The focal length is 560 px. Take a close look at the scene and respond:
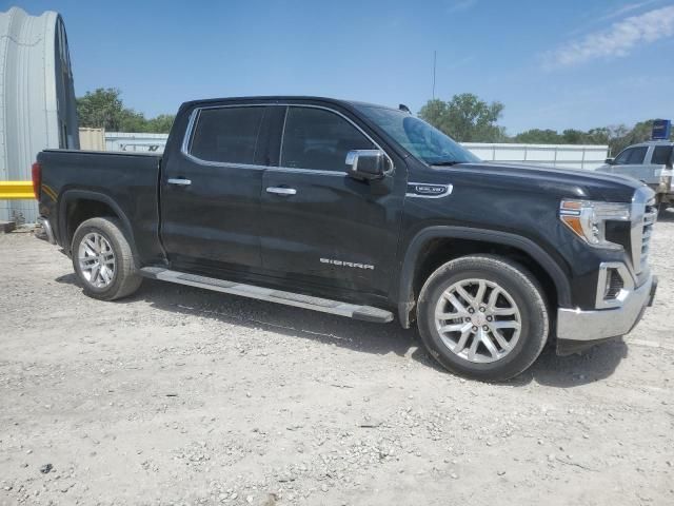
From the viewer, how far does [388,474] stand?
283cm

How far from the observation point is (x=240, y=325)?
5.08 metres

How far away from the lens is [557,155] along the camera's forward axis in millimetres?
32500

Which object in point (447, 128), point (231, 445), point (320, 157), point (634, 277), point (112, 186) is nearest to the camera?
point (231, 445)

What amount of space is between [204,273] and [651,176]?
11954mm

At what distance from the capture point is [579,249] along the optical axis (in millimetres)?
3508

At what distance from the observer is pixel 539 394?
3777mm

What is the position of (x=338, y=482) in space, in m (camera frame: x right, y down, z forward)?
(0.01, 1.12, 2.76)

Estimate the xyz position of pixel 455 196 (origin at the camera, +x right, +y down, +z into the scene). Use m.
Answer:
(0.81, -0.38, 3.83)

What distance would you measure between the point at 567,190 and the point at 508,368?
4.03 ft

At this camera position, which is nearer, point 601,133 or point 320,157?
point 320,157

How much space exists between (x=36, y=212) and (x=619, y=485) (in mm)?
11744

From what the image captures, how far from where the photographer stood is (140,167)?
527 cm

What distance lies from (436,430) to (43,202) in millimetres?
4823

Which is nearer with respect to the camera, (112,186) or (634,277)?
(634,277)

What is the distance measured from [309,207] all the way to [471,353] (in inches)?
63.8

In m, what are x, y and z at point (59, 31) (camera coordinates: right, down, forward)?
(-6.86, -5.48, 13.91)

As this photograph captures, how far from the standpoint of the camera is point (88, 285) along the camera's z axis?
577cm

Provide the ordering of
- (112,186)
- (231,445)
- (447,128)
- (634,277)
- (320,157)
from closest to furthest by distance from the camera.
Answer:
(231,445)
(634,277)
(320,157)
(112,186)
(447,128)

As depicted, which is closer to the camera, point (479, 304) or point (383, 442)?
point (383, 442)

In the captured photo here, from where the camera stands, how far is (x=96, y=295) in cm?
576

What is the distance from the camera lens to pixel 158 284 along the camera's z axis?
6.50 meters

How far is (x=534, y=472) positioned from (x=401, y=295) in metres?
1.58
